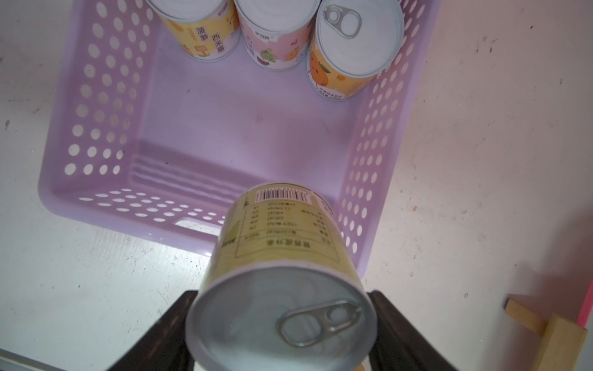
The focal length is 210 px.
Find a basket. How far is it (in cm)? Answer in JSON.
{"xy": [96, 105], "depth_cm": 17.4}
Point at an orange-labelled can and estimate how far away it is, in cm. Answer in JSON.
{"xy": [349, 54], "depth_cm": 17.9}
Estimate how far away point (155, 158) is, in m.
0.232
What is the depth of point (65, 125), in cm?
15.4
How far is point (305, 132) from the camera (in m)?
0.239
